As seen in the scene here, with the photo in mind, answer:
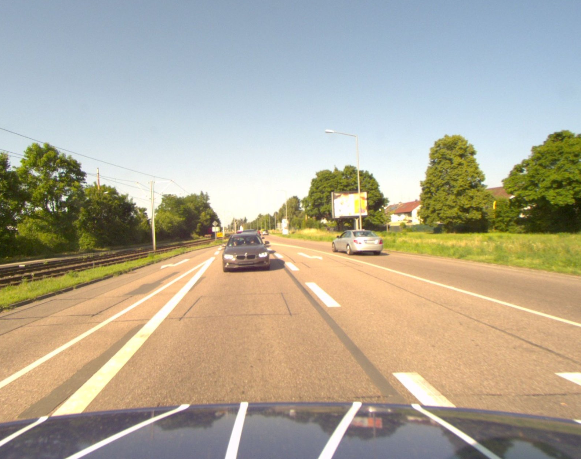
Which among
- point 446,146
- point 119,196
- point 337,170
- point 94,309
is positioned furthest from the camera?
point 337,170

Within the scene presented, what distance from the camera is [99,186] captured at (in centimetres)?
4384

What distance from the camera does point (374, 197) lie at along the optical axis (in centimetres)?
7177

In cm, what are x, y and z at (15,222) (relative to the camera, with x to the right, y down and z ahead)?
(-2396, -66, 2593)

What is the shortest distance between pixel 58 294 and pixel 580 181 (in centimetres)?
4063

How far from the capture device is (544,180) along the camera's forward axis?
131ft

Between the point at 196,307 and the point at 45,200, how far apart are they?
34.5 meters

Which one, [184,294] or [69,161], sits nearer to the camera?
[184,294]

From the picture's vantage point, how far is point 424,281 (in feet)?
34.3

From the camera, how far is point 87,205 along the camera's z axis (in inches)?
1375

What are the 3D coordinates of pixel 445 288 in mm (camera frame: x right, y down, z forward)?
(3921, 1558, 9345)

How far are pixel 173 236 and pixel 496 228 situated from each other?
59603 millimetres

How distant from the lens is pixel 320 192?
2892 inches

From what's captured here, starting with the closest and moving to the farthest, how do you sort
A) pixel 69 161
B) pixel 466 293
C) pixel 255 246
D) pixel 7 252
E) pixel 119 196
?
1. pixel 466 293
2. pixel 255 246
3. pixel 7 252
4. pixel 69 161
5. pixel 119 196

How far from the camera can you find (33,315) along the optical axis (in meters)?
7.05

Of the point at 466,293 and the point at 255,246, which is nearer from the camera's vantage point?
the point at 466,293

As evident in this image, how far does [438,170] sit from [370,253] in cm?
4258

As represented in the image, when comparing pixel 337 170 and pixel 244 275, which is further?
pixel 337 170

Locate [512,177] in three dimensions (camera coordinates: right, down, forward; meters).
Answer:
(24.32, -5.72, 41.48)

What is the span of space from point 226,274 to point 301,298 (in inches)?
196

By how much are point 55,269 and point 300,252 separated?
1559cm

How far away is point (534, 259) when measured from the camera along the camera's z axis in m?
13.9

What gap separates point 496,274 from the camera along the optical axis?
11972mm
